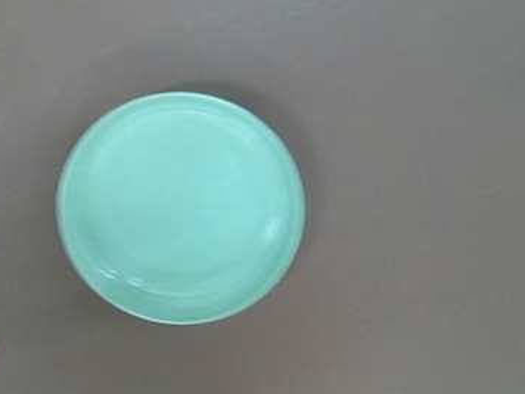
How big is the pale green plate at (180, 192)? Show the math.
Real size: about 19.9 cm
Opposite edges: (58, 208), (303, 208)
Size in pixels = 303 - 58 = 245 px
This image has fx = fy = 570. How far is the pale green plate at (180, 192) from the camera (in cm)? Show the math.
Depth = focal length * real size / size in pixels = 570 * 19.9 / 245 = 46.3 cm
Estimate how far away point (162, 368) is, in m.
0.543
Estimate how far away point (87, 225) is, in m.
0.486
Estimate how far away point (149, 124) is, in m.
0.462
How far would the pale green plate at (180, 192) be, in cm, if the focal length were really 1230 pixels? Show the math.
Depth = focal length * real size / size in pixels = 1230 * 19.9 / 245 = 99.9 cm
